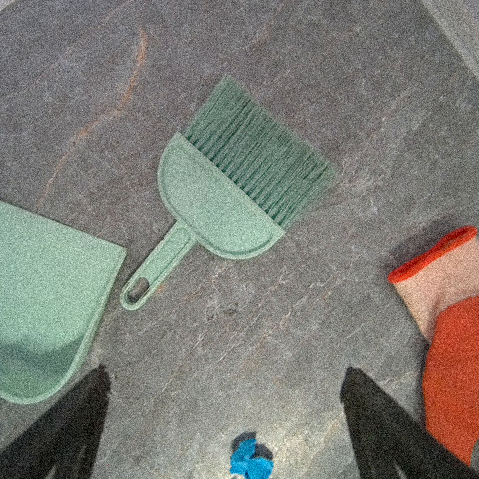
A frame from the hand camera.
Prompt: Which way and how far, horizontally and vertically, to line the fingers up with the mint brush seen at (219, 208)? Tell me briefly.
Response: I'd say 0.1 in left and 0.1 in up.

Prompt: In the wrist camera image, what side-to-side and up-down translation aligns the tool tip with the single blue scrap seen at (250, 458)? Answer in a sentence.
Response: Move 0.8 in right and 5.9 in down to align with the single blue scrap seen at (250, 458).

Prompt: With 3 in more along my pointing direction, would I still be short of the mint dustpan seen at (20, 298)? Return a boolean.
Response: True

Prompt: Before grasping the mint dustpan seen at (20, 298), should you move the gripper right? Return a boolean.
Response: False

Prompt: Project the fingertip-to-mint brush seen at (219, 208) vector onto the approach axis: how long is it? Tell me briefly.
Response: Something like 5.8 in.

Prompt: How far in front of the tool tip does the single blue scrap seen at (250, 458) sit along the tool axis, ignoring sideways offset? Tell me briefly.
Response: About 1.9 in along the axis.

